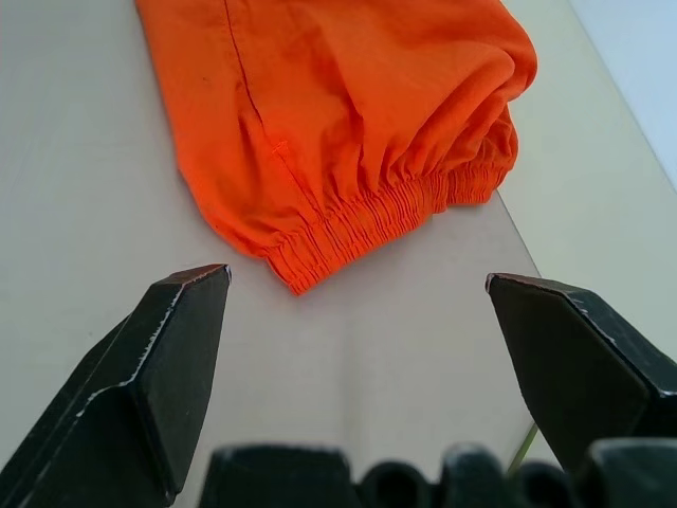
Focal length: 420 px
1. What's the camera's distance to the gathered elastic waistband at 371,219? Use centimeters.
Relative to the camera, the gathered elastic waistband at 371,219 sits at a depth of 22.0 centimeters.
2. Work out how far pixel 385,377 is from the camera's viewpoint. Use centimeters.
Measured from the camera, pixel 385,377 is 21.4 centimeters away.
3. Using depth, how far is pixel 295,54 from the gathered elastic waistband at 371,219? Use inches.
The gathered elastic waistband at 371,219 lies at a distance from pixel 295,54 of about 4.1 inches.
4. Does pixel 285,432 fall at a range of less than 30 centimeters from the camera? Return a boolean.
True
